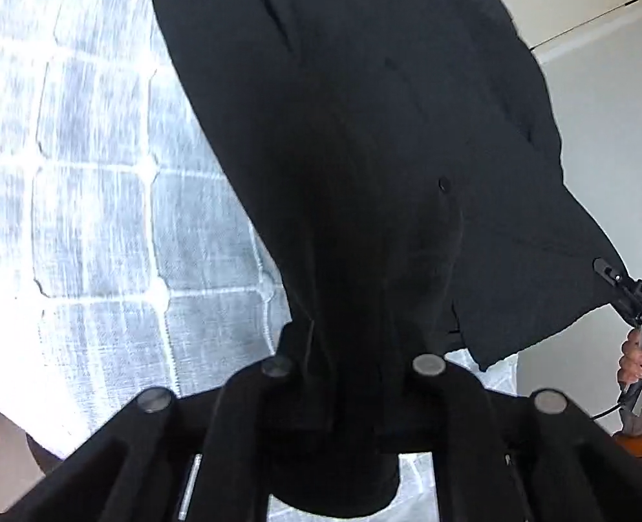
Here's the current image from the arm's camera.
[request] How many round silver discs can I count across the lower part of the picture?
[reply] four
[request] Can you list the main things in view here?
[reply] black garment, pale fabric cover, black gripper parts, part of a hand
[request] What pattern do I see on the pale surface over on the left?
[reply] a grid of squares
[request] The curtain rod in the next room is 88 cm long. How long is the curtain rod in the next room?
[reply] 88 cm
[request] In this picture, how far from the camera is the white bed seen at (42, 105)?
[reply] 143 millimetres
